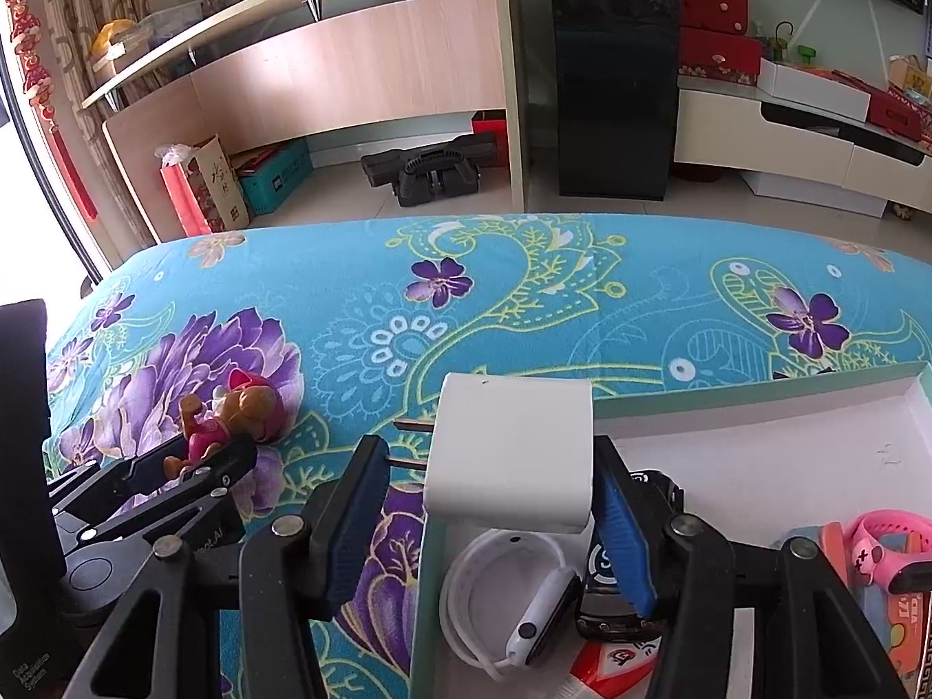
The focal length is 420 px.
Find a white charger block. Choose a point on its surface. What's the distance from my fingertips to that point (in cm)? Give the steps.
Where the fingertips would meet: at (485, 452), depth ≈ 12.9 cm
White charger block: at (509, 460), depth ≈ 10.0 cm
Ahead = object depth − fingertip depth = 10.0 − 12.9 = -2.9 cm
Right of the fingertips ≈ 0.6 cm
Down from the fingertips ≈ -0.6 cm
Straight-line distance = √(ahead² + right² + down²) = √((-2.9)² + 0.6² + (-0.6)²) = 3.0 cm
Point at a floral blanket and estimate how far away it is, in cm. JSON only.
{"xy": [355, 318], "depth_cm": 26.0}
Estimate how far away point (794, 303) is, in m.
0.225
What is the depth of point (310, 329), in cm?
26.1
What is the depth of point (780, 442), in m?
0.168
